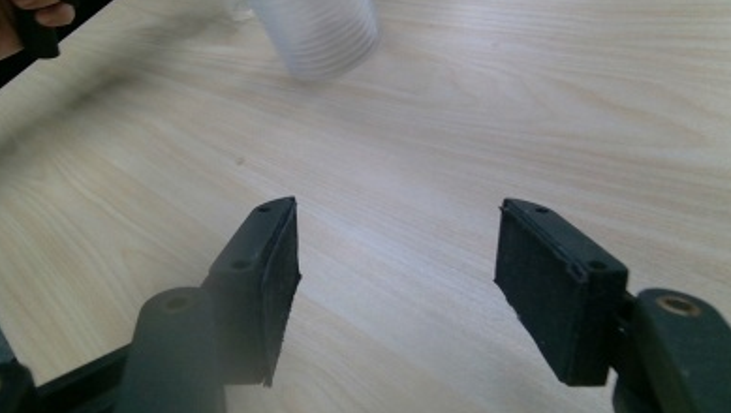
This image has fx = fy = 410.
How far into the scene is point (352,280), counting from the camera? 17.4 centimetres
depth check: point (690,149) vs point (692,45), which is farther Point (692,45)
Find the depth of point (57,269). 24.0 centimetres
Using depth, how far is point (594,184) from point (57,269)? 28.9 centimetres
